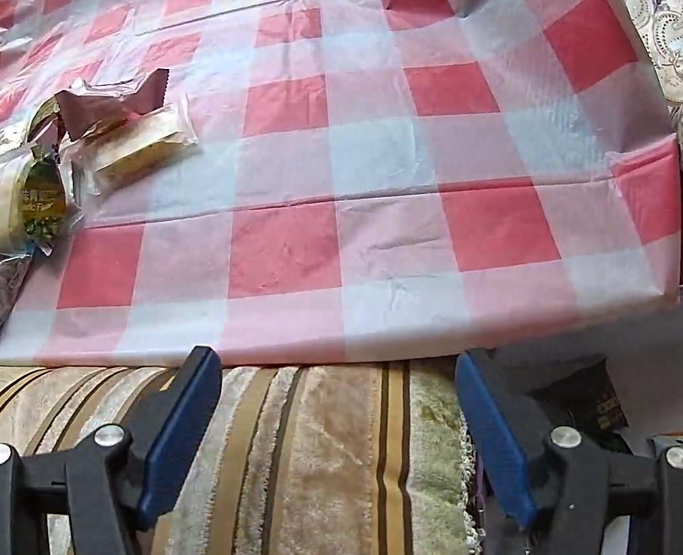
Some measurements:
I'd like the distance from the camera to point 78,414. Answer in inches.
Approximately 5.5 in.
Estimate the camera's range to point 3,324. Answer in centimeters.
Approximately 20.5 cm.
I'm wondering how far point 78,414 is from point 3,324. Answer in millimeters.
Approximately 131 mm.
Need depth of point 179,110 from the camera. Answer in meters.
Approximately 0.273 m.
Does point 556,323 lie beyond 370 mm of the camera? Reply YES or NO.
NO.
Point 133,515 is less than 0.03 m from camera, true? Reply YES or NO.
NO.
